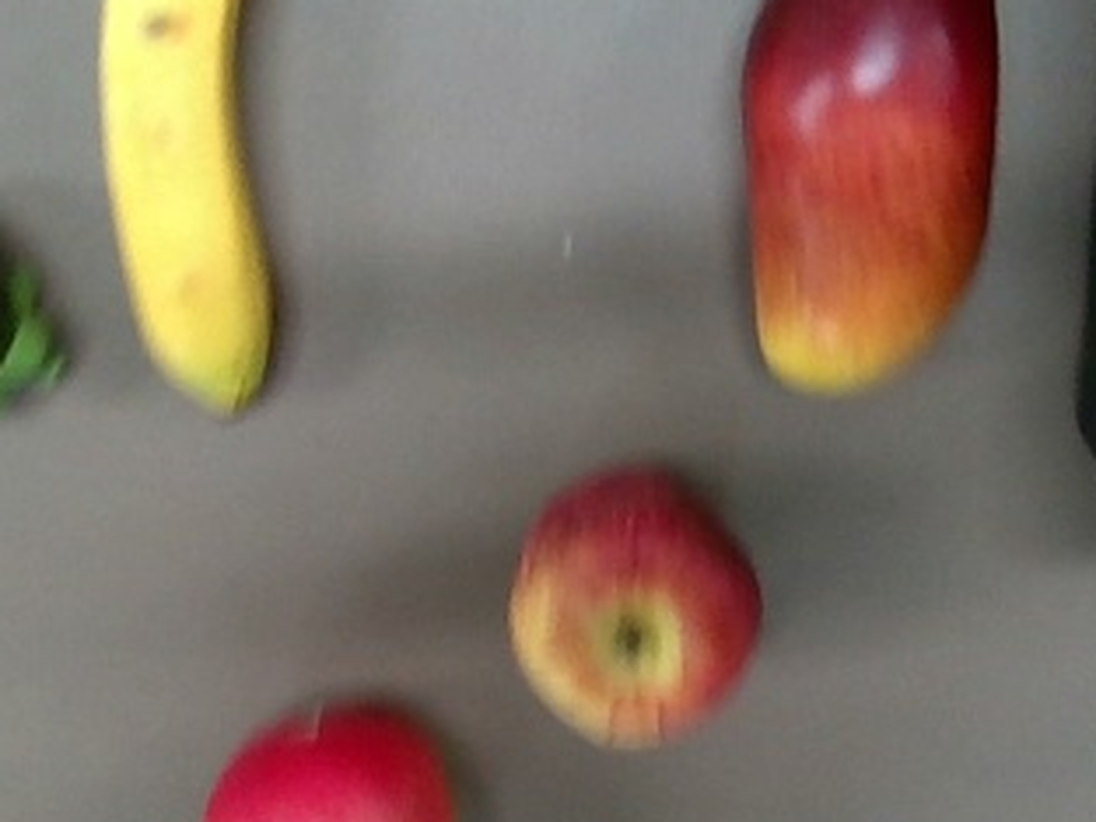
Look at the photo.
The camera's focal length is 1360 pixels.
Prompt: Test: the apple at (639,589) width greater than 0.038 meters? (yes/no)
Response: yes

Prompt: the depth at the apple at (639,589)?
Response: 36.1 centimeters

